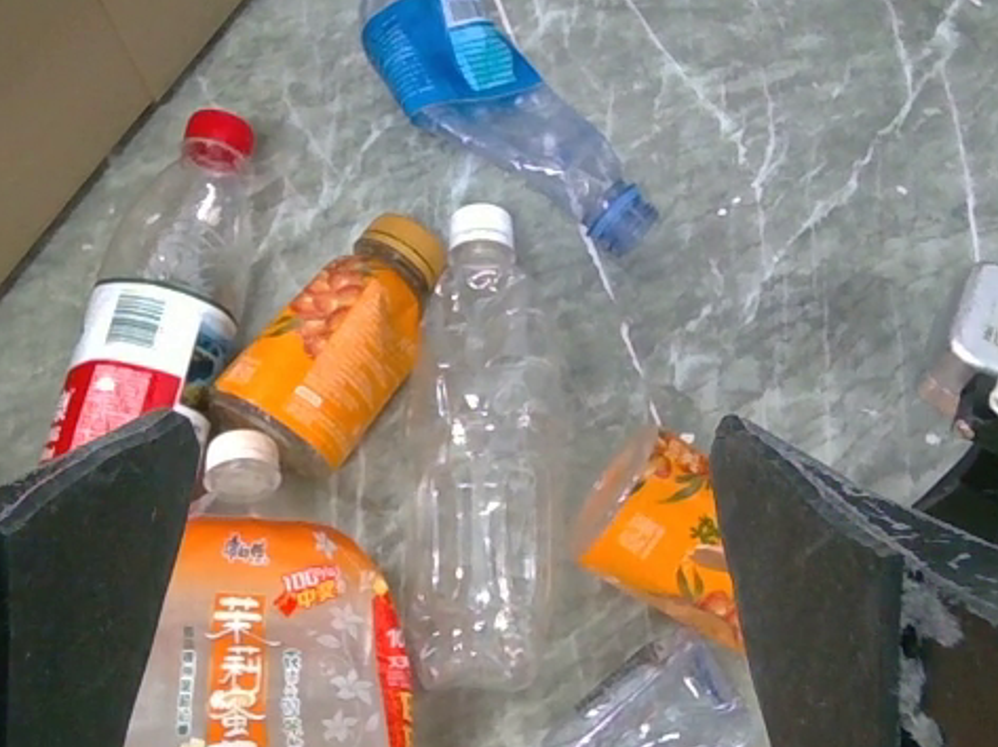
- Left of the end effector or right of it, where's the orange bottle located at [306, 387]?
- left
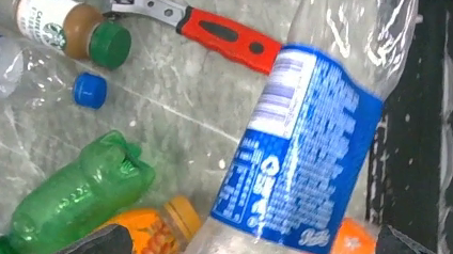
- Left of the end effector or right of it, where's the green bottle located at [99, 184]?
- left
